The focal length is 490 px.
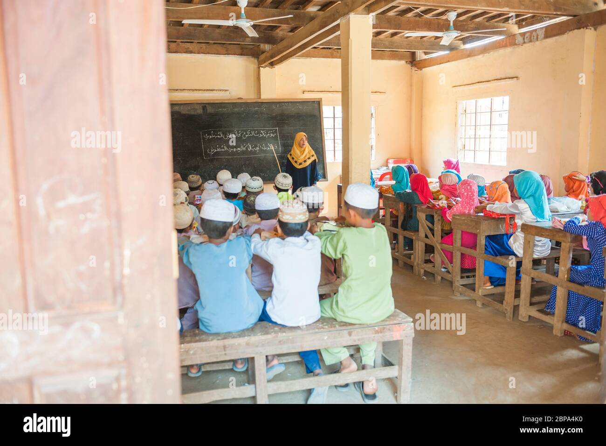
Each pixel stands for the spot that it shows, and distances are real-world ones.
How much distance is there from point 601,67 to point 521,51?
1450 mm

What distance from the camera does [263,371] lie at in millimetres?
2311

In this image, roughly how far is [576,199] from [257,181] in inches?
134

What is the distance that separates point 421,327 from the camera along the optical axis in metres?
3.68

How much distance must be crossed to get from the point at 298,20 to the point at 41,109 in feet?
18.3

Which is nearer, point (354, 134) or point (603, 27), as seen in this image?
point (354, 134)

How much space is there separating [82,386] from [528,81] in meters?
7.66

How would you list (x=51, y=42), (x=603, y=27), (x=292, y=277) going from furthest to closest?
(x=603, y=27) → (x=292, y=277) → (x=51, y=42)

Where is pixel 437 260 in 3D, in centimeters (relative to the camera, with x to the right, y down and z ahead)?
(132, 37, 478)

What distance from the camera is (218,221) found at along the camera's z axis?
243 centimetres

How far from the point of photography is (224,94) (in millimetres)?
8633

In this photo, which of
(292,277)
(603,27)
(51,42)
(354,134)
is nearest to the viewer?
(51,42)

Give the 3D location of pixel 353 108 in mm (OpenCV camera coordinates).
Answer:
(420, -953, 4051)

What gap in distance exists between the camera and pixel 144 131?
1064 mm

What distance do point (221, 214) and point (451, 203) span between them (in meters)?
3.02

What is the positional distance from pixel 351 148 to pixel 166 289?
3.10 m

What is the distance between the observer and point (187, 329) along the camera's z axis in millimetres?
2457

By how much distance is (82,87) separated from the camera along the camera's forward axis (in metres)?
1.04

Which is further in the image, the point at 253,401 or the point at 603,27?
the point at 603,27

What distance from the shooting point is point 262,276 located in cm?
314

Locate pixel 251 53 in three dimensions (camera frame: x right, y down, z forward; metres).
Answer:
(-0.90, -2.96, 8.55)

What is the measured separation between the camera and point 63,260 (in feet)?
3.56
